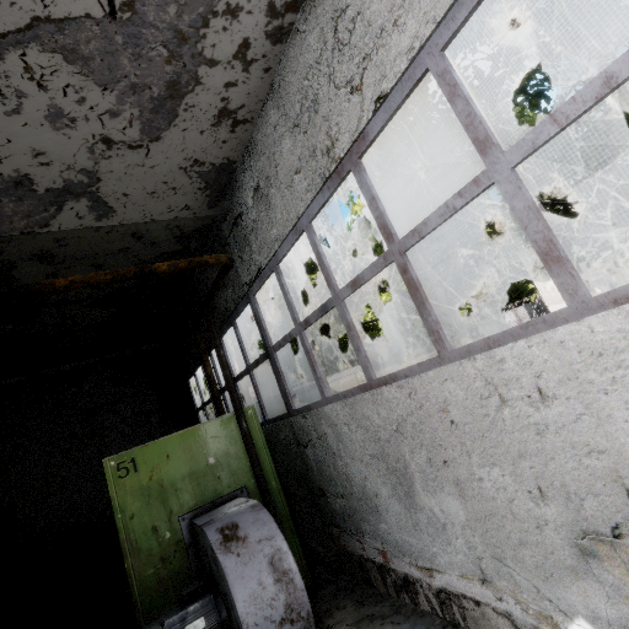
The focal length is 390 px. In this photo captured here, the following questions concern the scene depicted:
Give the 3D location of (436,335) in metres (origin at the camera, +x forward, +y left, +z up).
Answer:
(3.90, -1.18, -0.20)

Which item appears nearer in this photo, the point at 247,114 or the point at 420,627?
the point at 420,627

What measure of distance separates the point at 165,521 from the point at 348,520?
8.92ft

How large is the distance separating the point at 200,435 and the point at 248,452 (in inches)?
29.2

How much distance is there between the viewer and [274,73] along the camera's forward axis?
5.10m

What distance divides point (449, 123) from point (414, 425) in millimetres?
6545

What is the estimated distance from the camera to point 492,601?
160 inches

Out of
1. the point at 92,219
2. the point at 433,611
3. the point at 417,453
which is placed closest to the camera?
the point at 417,453

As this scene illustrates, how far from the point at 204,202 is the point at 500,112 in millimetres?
7551

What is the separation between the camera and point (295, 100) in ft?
15.9

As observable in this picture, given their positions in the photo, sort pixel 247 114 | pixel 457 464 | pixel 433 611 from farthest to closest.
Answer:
pixel 247 114 > pixel 433 611 > pixel 457 464

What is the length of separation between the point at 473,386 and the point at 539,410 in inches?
22.5

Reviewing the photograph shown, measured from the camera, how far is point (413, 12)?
319 cm

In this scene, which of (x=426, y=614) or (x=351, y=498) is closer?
(x=426, y=614)

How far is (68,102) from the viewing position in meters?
4.36

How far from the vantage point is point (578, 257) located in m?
6.89

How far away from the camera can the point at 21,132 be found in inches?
177

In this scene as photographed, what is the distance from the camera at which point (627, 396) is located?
2636 mm

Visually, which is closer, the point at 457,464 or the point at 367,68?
the point at 367,68

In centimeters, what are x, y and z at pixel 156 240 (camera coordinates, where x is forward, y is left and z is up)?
(802, 332, 157)

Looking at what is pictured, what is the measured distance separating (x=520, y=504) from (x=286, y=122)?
4.97m

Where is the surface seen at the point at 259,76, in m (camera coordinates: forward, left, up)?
(5.07, 0.74, 3.21)

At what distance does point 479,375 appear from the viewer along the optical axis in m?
3.54
